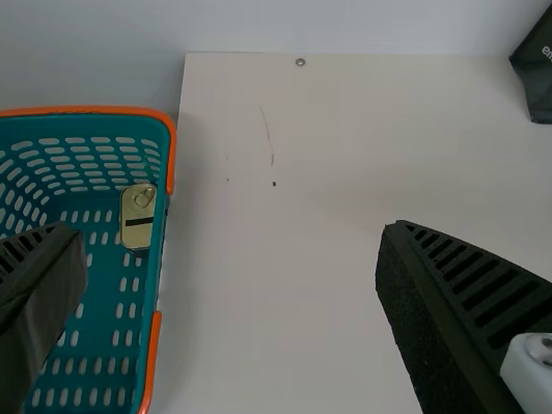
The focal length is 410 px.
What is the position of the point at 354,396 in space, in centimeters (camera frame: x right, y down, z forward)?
(7.7, 18.6, 40.3)

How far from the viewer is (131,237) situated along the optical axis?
558 millimetres

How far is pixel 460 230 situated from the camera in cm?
48.7

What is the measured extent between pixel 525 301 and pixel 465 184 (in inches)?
18.70

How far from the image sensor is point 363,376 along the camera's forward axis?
412mm

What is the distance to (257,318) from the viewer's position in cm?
43.2

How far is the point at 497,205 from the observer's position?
503 mm

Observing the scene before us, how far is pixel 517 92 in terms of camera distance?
0.583 m

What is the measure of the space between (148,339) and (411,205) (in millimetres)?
334

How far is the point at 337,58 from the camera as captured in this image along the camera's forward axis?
0.600 meters

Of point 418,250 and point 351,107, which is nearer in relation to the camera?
point 418,250

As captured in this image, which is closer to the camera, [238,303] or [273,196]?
[238,303]

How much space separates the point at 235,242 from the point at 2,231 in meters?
0.305

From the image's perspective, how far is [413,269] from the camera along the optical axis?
0.096 metres

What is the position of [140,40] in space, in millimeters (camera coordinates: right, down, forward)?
(-197, -241, 572)

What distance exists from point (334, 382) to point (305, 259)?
129mm

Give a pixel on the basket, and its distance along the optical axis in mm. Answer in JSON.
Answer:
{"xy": [61, 110], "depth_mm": 459}

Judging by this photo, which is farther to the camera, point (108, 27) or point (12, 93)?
point (12, 93)
